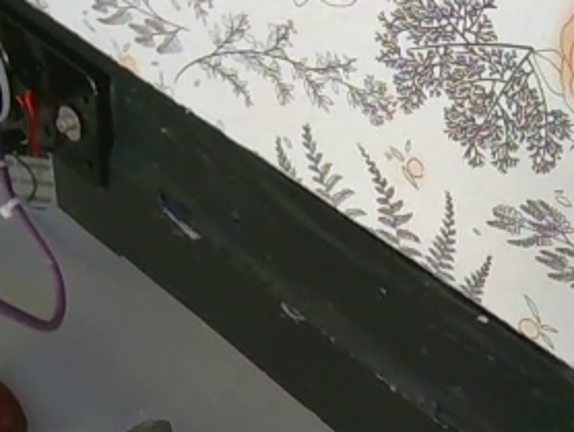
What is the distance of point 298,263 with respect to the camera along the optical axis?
0.378 m

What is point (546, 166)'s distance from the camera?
264 millimetres

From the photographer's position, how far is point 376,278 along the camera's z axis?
343 mm

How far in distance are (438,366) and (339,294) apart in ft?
0.188

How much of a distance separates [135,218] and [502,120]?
10.03 inches

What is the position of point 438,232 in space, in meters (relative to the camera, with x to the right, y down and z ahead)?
(0.058, 0.006, 0.308)

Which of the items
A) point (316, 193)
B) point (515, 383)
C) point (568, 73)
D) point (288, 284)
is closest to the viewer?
point (568, 73)

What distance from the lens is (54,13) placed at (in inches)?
17.72

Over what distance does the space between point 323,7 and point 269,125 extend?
0.063 m

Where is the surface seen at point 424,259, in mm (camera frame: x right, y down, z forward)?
(54, 17, 318)

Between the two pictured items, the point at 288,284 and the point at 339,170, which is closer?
the point at 339,170

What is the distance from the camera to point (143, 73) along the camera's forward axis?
41.2 centimetres

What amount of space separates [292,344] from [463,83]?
0.176 metres

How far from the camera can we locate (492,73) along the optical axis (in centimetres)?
26.8

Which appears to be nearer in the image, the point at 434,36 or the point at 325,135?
the point at 434,36

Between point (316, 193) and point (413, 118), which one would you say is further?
point (316, 193)

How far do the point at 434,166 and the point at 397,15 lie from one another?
5.4 centimetres

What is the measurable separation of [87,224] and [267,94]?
0.206 meters

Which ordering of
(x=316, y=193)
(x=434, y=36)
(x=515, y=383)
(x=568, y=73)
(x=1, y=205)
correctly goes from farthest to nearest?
(x=1, y=205)
(x=316, y=193)
(x=515, y=383)
(x=434, y=36)
(x=568, y=73)

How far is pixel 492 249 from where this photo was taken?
291mm

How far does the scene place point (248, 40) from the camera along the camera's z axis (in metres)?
0.349

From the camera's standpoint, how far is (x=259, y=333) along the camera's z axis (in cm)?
42.1

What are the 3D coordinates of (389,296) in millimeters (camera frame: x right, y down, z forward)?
(43, 34, 341)
